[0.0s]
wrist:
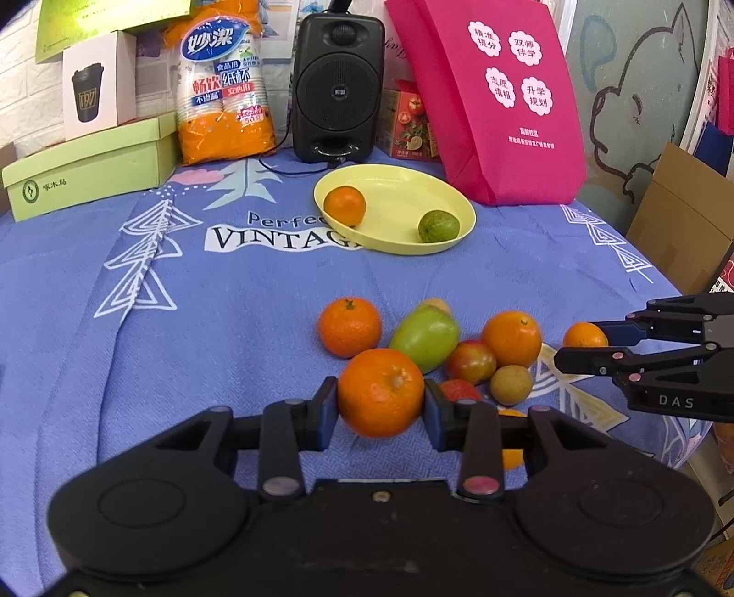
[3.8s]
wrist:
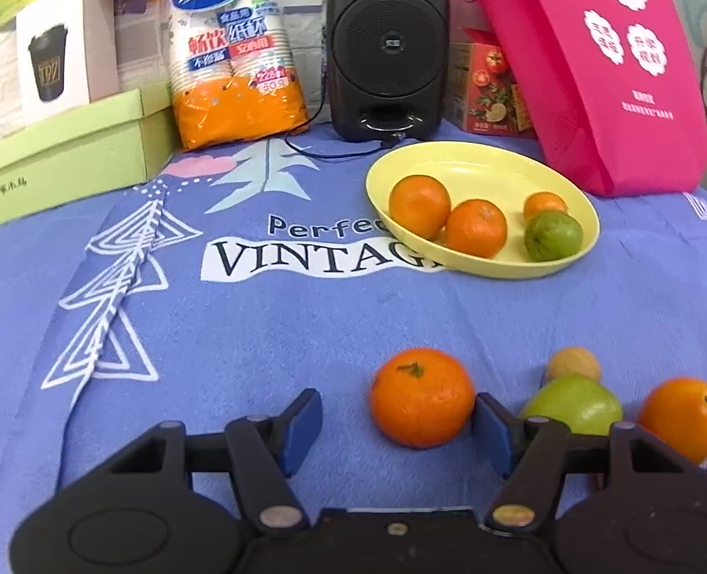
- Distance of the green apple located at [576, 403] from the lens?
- 114 millimeters.
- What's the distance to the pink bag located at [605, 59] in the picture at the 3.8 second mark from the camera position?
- 309 millimeters.
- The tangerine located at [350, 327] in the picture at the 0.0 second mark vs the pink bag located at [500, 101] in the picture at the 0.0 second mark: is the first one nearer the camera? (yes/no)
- Yes.
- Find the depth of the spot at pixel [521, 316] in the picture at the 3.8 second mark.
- 205 millimeters.
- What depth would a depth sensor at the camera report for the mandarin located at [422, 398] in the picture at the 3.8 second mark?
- 126 millimeters.
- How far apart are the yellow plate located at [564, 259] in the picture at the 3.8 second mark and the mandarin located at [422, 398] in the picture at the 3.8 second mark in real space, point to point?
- 155 millimeters.
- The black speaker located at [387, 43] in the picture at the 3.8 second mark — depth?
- 340 millimeters.
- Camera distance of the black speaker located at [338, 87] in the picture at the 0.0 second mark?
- 398 millimeters.
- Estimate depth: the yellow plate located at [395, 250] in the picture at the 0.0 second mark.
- 314 millimeters.
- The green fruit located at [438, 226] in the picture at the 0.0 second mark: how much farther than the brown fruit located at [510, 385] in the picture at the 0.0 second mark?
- 132 millimeters.
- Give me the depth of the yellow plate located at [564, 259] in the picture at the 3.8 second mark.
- 222 millimeters.
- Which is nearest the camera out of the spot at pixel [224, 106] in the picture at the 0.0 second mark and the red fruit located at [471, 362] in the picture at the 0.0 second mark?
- The red fruit located at [471, 362] in the picture at the 0.0 second mark.
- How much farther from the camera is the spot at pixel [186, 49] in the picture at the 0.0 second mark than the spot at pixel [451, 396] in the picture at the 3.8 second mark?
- 190 millimeters.
